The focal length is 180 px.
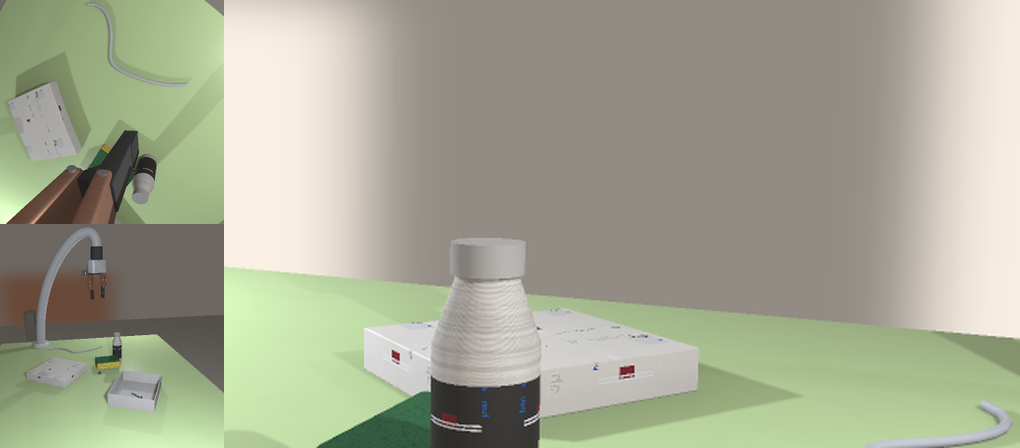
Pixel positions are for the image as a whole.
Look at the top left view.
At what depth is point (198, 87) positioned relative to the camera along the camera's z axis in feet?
1.141

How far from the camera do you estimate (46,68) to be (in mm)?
449

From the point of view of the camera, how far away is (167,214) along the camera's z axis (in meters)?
0.473

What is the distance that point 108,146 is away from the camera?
0.449 metres

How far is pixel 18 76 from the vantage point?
489mm

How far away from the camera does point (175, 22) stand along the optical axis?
1.068 feet

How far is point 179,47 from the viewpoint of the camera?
337mm

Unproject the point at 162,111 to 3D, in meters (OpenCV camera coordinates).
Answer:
(0.109, 0.000, 0.387)

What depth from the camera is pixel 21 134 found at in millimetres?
501

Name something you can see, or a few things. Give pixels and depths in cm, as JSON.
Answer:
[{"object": "box", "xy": [44, 123], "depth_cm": 45.7}, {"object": "bottle", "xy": [144, 178], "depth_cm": 33.9}]
